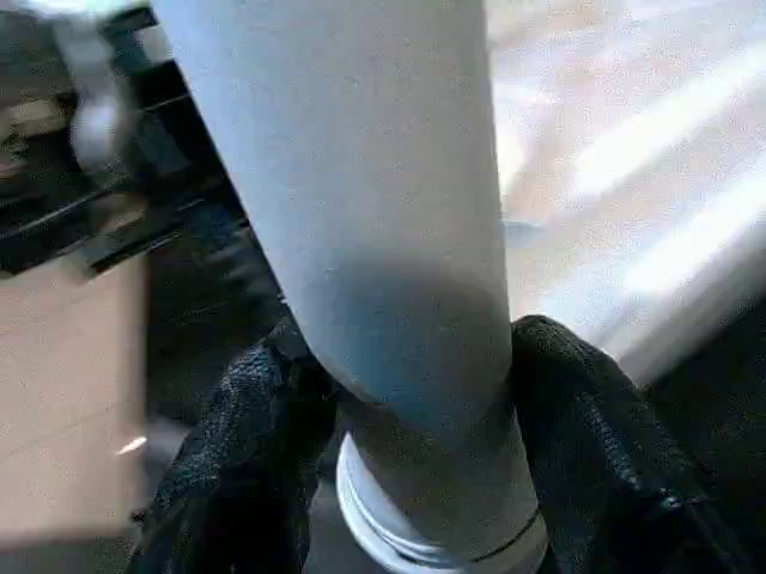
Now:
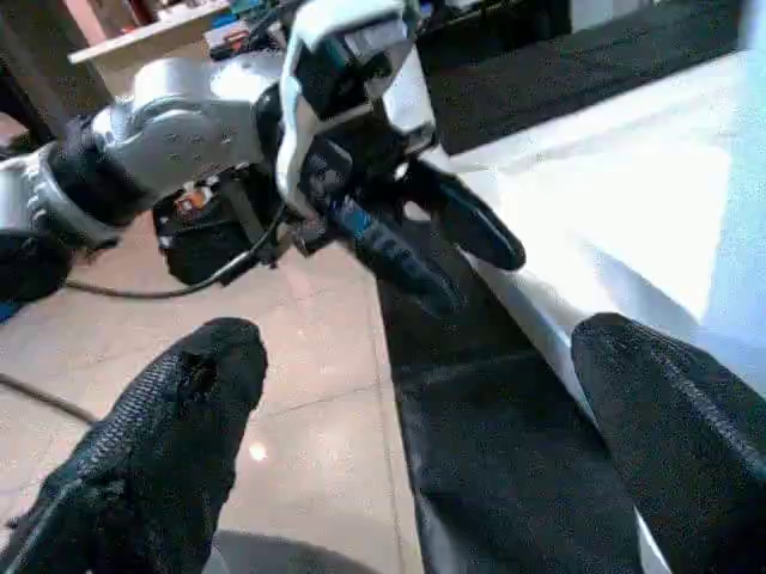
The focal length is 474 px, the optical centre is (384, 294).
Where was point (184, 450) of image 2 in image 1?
on the gripper
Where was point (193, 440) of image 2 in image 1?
on the gripper
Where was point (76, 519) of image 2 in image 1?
on the gripper
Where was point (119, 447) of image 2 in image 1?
on the gripper
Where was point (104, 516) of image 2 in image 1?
on the gripper
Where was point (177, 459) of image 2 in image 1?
on the gripper
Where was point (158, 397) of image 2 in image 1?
on the gripper
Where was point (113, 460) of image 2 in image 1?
on the gripper
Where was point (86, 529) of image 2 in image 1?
on the gripper
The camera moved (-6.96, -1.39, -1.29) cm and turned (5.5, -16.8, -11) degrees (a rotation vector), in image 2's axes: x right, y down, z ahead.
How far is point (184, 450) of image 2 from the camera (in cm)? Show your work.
Match in image 1: it moves with the camera, so can't triangulate
Estimated depth ≈ 6.8 cm
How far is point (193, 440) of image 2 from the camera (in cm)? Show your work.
Match in image 1: it moves with the camera, so can't triangulate
Estimated depth ≈ 7.0 cm
